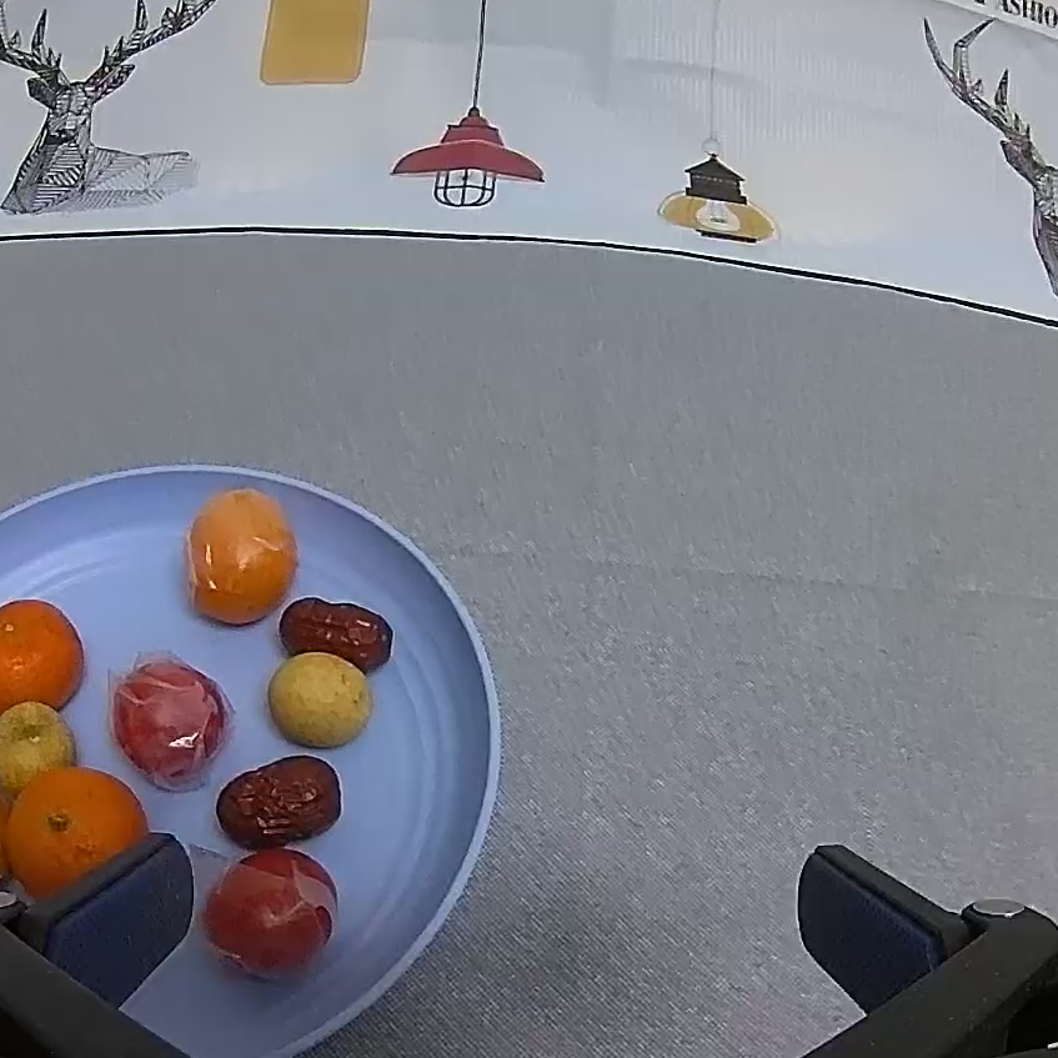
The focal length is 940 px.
Q: the yellow round fruit at pixel 320,701, width
(Unit: metres)
A: around 0.028 meters
Q: Of the red fruit at pixel 271,911 and the yellow round fruit at pixel 320,701, which lies nearer to the camera?
A: the red fruit
Q: which is nearer, the orange fruit at pixel 21,656 or the light blue plate
A: the orange fruit
